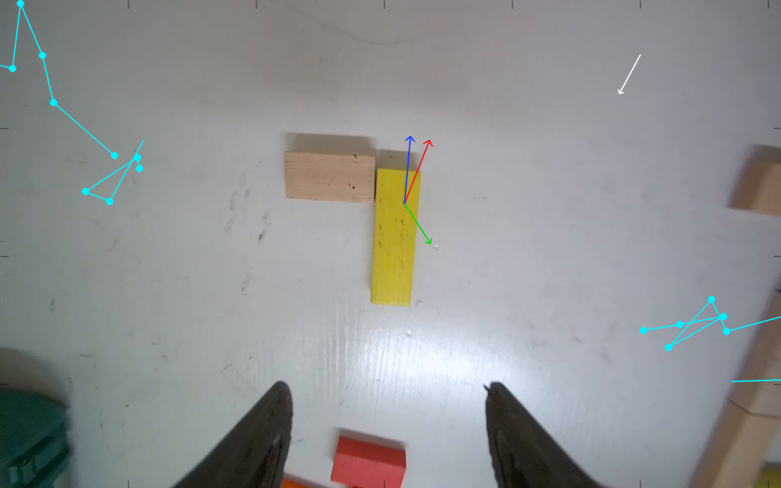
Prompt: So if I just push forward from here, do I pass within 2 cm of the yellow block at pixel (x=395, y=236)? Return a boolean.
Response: True

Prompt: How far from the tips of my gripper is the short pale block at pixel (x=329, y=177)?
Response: roughly 13 cm

